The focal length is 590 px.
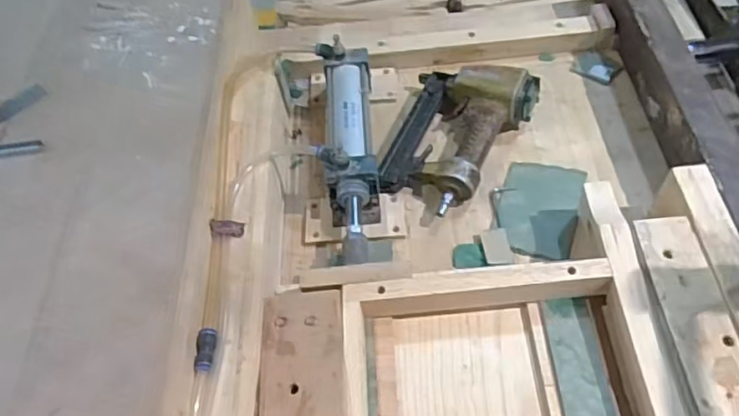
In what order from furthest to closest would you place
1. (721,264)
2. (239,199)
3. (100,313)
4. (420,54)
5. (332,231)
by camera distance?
(420,54) → (332,231) → (239,199) → (721,264) → (100,313)

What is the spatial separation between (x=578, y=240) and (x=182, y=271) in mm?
437

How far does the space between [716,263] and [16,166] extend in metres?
0.711

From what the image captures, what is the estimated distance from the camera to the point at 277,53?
0.881 metres

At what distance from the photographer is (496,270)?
0.605m

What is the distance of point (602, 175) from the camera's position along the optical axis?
2.424 ft

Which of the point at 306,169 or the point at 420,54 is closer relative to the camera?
the point at 306,169

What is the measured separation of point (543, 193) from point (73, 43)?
600mm

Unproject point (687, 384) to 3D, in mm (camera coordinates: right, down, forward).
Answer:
(278, 154, 514)

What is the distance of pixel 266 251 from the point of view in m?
0.630

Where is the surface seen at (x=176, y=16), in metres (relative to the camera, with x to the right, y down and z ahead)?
(-0.241, -0.240, 0.737)

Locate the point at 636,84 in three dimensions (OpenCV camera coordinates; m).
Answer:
(0.362, -0.167, 0.799)

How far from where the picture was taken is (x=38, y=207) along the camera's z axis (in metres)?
0.571

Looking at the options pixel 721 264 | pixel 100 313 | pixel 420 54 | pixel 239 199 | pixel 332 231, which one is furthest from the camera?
pixel 420 54

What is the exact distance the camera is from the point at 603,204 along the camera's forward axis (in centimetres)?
62.8

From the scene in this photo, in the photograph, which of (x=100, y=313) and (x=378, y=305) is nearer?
(x=100, y=313)

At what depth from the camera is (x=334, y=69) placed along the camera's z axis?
781 mm

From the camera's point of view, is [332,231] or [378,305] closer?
[378,305]

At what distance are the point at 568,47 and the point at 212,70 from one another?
1.658 feet

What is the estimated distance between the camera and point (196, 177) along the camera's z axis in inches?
23.84

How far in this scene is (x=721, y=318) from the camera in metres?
0.543

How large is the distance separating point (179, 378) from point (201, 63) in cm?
36.5

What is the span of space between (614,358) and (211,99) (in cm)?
52.0
